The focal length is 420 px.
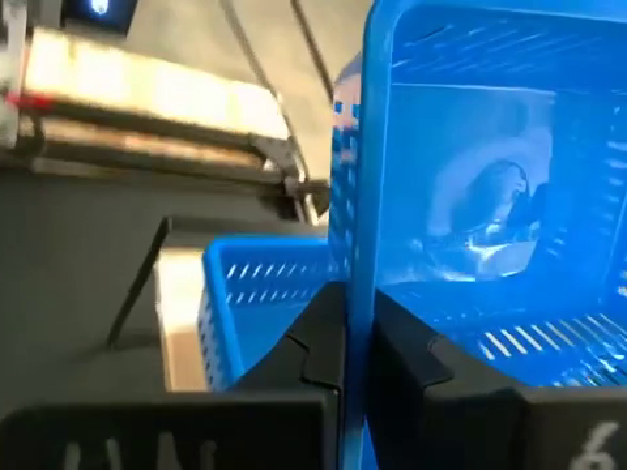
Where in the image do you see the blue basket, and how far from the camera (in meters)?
(267, 294), 0.221 meters

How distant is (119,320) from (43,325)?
7.2 centimetres

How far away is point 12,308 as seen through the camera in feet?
1.092

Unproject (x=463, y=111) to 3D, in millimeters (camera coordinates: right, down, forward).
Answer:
(58, -48, 164)

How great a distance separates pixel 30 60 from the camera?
0.455 m

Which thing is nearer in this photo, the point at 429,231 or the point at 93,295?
the point at 429,231

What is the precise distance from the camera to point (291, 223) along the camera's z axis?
0.520 metres

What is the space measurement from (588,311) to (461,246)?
76 mm

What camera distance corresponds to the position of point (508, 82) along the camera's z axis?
160 millimetres

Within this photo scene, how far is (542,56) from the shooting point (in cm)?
12.3

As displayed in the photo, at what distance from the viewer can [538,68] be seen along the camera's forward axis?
5.46 inches

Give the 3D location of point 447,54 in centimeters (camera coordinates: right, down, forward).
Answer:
(3.9, -5.3, 12.4)

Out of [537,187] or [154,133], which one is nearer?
[537,187]

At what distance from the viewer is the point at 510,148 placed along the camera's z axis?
0.568 feet

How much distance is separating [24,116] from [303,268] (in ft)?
1.126

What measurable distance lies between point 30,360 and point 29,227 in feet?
0.395

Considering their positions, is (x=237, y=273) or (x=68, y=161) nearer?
(x=237, y=273)

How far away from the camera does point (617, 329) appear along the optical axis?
0.630 ft
